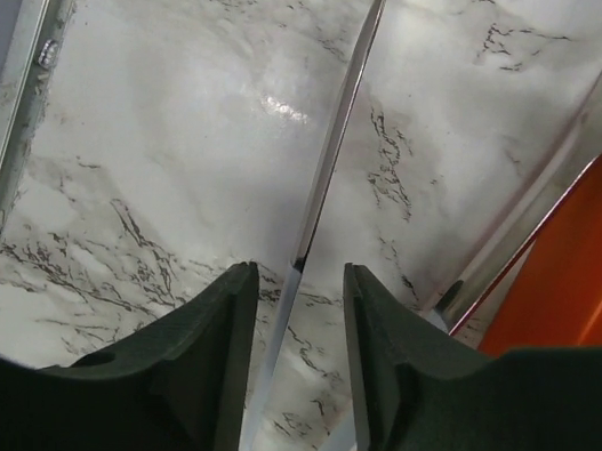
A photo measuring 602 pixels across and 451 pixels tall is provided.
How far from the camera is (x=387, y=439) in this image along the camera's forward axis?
6.9 cm

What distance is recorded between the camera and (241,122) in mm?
163

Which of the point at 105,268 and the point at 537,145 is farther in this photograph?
the point at 105,268

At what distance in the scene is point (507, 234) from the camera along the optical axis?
0.162m

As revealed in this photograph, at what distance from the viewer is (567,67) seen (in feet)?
0.483

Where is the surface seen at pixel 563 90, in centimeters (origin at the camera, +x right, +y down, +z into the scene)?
(9.1, -4.7, 14.9)

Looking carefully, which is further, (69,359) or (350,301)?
(69,359)

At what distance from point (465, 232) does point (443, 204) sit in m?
0.013

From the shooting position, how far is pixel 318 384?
0.601 ft

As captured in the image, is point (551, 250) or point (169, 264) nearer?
point (551, 250)

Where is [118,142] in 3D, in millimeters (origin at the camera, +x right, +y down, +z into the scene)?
(-68, -31, 169)

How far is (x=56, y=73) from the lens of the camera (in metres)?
0.166

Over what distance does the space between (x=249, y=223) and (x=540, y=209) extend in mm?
105

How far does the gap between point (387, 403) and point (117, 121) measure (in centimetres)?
14.5

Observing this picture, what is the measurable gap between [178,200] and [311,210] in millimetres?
51

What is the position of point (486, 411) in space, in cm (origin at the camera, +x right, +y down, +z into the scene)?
(1.6, 1.6, 3.7)

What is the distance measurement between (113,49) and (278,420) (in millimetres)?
158

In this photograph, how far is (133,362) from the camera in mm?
71

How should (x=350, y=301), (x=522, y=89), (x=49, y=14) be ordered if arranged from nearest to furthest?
1. (x=350, y=301)
2. (x=522, y=89)
3. (x=49, y=14)

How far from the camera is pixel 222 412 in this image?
0.331 feet

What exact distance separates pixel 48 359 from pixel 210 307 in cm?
13.1

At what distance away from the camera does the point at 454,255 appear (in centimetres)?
16.6

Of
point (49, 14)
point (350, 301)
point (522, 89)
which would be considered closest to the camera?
point (350, 301)
